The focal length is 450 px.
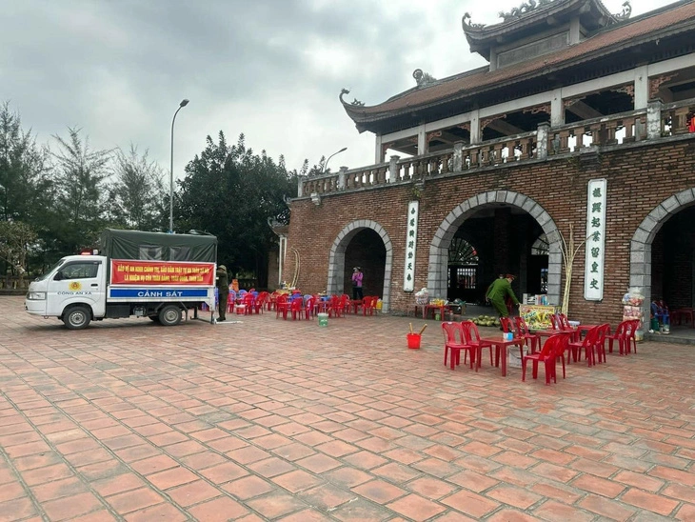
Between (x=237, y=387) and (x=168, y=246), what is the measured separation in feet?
22.8

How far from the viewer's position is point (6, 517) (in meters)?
2.50

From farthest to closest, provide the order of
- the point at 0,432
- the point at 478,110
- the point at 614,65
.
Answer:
the point at 478,110 > the point at 614,65 > the point at 0,432

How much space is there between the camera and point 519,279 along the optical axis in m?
16.6

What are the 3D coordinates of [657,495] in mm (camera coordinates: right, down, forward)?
(2007, 1520, 2916)

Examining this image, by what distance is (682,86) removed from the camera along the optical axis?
1299 cm

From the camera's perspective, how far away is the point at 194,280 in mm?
11742

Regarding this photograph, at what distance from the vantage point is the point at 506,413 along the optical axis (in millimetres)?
4605

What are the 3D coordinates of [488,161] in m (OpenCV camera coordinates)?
(4.07, -2.86, 12.95)

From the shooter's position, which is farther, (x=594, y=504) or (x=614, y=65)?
(x=614, y=65)

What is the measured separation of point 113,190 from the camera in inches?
1153

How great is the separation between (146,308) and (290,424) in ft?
27.2

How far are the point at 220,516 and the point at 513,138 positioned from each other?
12.2 m

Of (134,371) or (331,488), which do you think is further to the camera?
(134,371)

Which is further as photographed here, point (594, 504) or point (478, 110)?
point (478, 110)

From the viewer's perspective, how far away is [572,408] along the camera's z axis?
4848 mm

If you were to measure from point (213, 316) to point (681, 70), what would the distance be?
1371 cm

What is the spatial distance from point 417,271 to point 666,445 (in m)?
10.7

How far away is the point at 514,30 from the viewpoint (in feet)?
53.0

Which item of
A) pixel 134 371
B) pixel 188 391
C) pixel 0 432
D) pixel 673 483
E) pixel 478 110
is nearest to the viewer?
pixel 673 483

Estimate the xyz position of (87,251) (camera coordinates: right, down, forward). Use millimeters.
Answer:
(-6109, -212, 10562)

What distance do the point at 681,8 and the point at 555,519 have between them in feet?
55.7

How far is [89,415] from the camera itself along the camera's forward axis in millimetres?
4277
